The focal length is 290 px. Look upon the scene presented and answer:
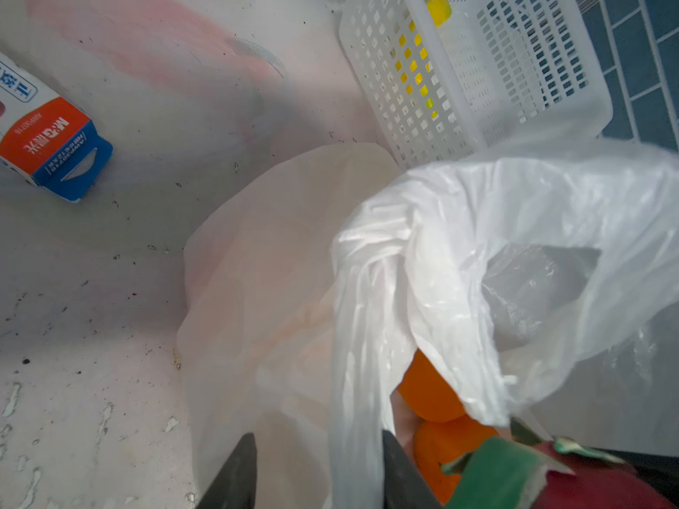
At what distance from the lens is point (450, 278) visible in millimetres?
100

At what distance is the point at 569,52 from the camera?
43.7 cm

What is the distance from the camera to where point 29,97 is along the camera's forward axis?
0.521 feet

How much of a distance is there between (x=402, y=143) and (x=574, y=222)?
0.24 metres

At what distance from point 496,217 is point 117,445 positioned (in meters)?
0.23

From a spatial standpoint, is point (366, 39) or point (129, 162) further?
point (366, 39)

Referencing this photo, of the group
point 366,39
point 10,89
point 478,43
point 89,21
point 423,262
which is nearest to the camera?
point 423,262

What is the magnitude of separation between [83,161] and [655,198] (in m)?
0.28

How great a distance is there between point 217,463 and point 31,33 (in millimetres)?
273

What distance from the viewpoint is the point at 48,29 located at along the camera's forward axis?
185 mm

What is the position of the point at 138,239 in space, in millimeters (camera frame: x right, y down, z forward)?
(-138, -10, 188)

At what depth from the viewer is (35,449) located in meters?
0.14

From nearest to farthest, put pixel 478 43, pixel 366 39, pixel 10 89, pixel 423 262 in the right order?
pixel 423 262 → pixel 10 89 → pixel 366 39 → pixel 478 43

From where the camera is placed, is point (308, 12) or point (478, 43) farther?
point (478, 43)

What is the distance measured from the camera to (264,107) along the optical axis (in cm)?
26.3

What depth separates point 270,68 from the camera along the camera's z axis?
27.4 cm

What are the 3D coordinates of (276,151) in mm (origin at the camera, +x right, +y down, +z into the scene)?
(-58, -85, 261)

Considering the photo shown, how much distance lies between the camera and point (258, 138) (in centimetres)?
25.4

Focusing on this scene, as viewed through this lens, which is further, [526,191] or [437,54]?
[437,54]

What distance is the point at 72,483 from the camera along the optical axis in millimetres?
146

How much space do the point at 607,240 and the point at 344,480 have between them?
11.6 centimetres

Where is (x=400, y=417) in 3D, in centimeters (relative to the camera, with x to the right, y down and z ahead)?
(5.6, 14.3, 26.8)

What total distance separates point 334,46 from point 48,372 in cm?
36.0
